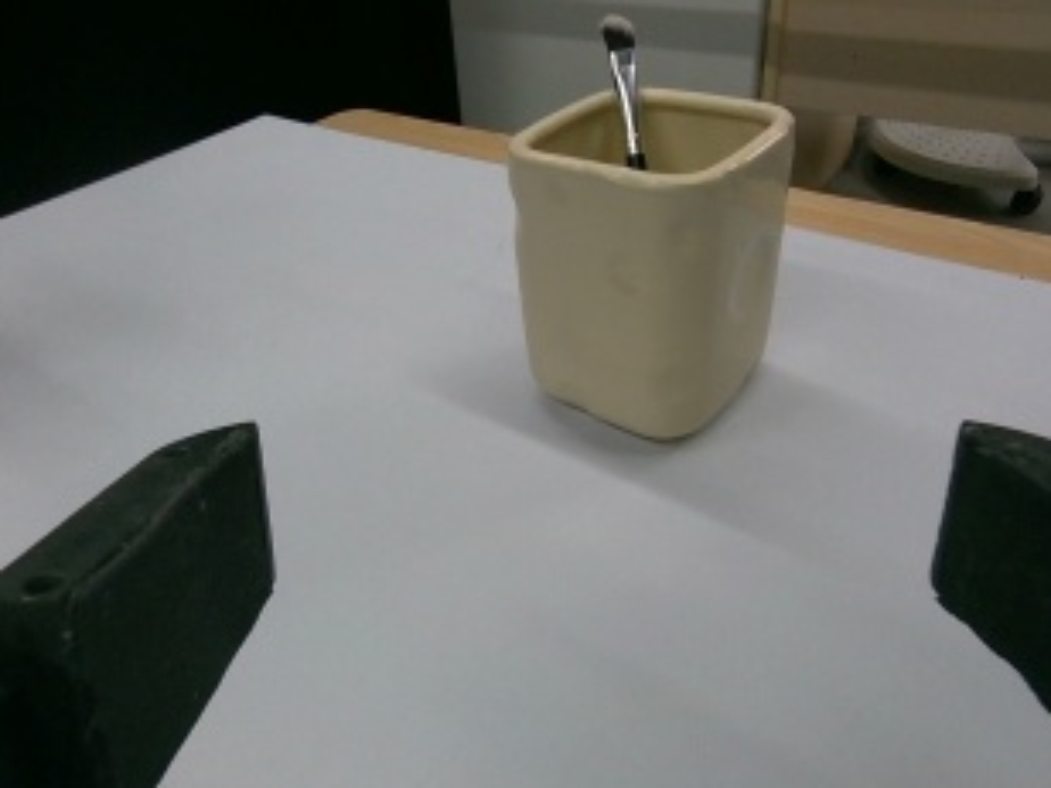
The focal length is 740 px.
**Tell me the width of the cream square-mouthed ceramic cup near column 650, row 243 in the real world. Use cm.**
10

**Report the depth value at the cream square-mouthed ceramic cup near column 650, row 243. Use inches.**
9

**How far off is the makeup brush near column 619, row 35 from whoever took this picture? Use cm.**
28

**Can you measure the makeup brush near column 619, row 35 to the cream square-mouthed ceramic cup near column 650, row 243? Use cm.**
11

